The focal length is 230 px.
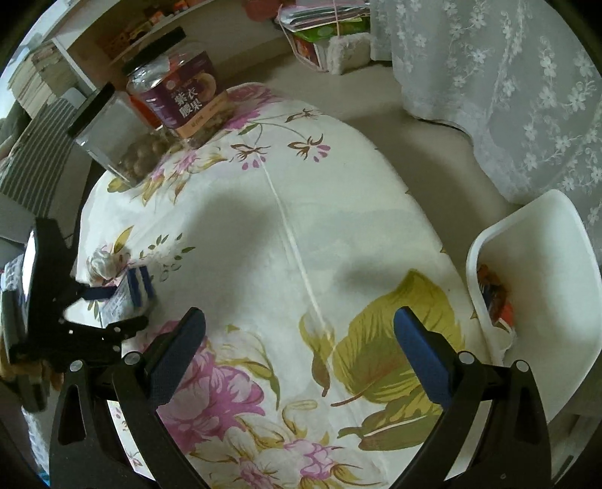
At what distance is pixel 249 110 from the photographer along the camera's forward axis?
28.2 cm

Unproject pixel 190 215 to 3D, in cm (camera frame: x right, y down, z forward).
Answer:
(-12.1, -3.3, 23.2)

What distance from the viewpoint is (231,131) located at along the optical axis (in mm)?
269

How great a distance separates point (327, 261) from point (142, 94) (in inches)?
11.49

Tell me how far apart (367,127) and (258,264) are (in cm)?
54.5

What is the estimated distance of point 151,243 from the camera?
0.770 ft

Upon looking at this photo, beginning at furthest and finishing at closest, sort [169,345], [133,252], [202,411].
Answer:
[133,252] > [202,411] > [169,345]

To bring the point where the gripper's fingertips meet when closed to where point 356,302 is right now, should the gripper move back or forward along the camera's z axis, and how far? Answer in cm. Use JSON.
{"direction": "forward", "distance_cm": 3.6}

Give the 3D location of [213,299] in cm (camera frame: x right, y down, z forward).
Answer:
(-7.8, 4.8, 19.3)

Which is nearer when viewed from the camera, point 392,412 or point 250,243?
point 392,412

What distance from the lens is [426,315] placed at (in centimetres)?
14.9

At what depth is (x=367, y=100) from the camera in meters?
0.601

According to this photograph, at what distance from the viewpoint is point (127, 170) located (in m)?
0.268

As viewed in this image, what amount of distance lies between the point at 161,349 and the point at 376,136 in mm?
625

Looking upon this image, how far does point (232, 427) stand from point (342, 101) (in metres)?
0.800

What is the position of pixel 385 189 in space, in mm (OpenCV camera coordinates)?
(75, -50, 193)

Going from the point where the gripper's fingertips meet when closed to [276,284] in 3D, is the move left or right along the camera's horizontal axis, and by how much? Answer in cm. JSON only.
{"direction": "left", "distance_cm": 2.1}

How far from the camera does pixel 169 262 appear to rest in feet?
0.719

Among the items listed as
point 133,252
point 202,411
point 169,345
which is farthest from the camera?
point 133,252

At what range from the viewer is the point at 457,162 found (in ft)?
1.489

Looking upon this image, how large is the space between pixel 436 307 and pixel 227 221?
200 mm

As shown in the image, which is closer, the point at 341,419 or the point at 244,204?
the point at 341,419

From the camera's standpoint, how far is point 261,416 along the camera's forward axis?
0.483ft

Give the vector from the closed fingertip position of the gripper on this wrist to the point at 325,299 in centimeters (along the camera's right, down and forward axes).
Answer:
(1.7, 0.5, 4.3)

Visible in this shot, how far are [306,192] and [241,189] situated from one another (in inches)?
2.72

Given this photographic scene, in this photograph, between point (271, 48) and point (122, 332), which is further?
point (271, 48)

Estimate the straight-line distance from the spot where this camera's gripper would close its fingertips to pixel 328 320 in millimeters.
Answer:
46
